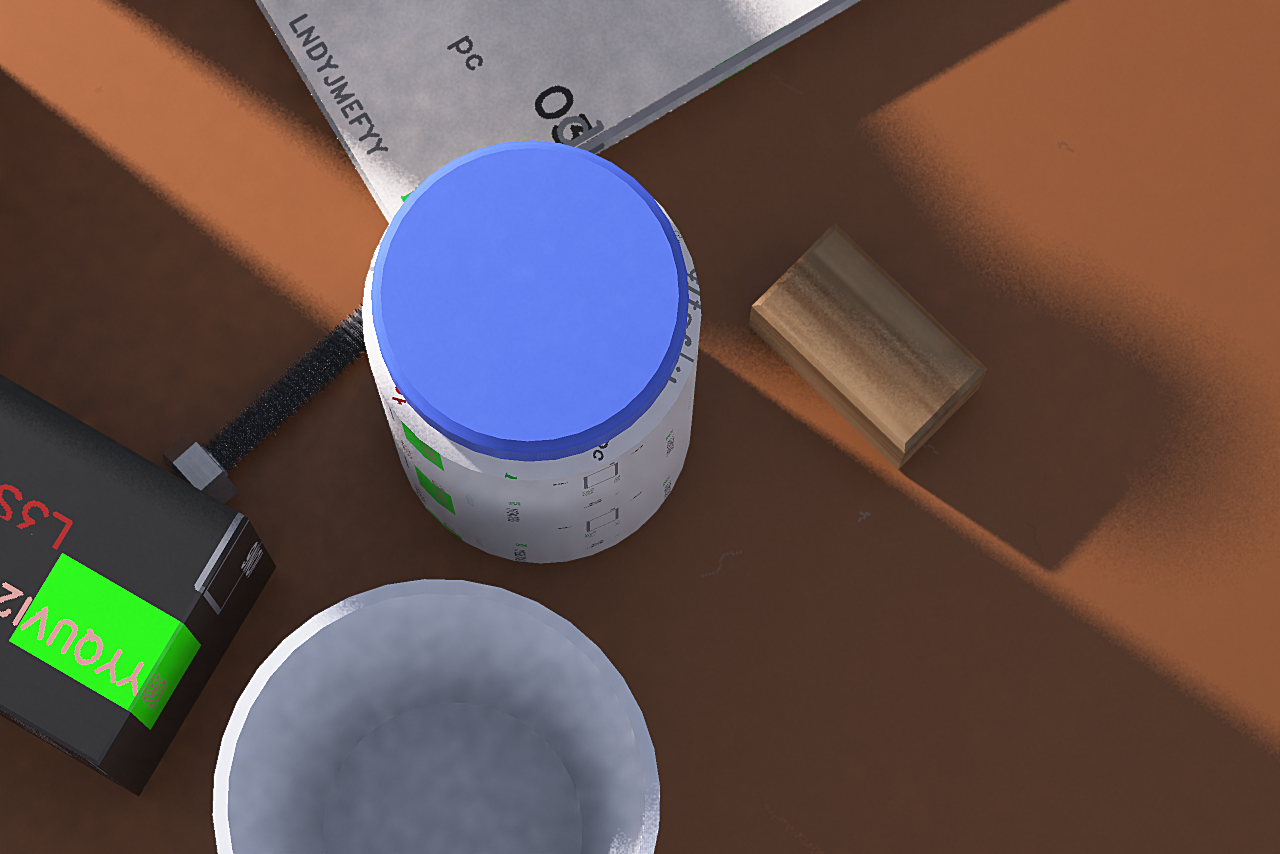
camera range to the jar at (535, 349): 88.9 cm
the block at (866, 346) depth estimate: 101.6 cm
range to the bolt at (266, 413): 102.8 cm
